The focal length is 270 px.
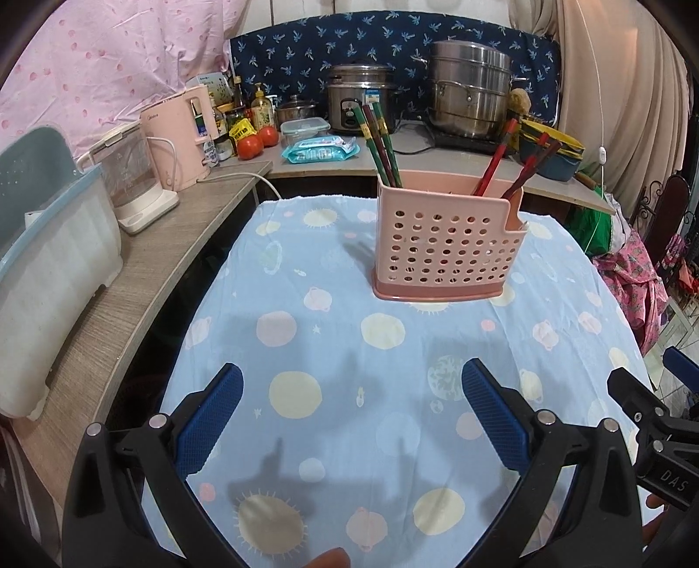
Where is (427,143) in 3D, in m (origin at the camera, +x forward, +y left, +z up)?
(0.766, -0.250, 0.457)

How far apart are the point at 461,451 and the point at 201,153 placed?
76.6 centimetres

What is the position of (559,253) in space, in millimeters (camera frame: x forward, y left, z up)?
(401, -403, 58)

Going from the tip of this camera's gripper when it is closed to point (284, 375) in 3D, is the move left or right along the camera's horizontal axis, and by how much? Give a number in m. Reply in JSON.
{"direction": "left", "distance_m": 0.068}

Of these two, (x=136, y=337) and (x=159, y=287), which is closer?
(x=136, y=337)

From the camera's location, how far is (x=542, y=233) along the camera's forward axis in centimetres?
44.5

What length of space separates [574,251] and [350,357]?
501mm

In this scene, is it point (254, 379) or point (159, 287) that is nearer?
point (254, 379)

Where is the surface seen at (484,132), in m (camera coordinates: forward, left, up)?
(0.673, -0.422, 0.477)

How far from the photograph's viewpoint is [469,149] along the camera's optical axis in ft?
2.326

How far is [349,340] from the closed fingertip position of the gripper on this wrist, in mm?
163

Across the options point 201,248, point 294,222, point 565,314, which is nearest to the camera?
point 565,314

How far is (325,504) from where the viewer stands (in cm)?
17.1

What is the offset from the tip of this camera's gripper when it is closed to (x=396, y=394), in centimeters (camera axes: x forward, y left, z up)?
(11.5, -4.6, -7.5)

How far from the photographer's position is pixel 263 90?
95.4cm

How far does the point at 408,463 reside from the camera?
19.7 centimetres

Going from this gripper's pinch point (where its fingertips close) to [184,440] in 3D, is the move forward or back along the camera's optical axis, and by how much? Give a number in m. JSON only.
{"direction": "back", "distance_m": 0.072}

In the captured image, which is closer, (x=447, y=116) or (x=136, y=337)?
(x=136, y=337)

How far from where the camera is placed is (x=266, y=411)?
0.233m

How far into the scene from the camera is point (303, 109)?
2.897 feet

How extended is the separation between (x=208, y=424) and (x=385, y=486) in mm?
184

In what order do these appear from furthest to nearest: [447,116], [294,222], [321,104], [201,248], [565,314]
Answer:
[321,104] > [447,116] > [294,222] > [201,248] > [565,314]

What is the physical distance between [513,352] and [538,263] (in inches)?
8.20

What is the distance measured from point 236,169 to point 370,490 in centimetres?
69.1

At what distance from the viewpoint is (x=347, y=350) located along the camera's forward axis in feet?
0.926

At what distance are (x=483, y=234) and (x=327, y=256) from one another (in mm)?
218

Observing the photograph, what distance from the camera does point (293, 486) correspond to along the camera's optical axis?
0.598 feet
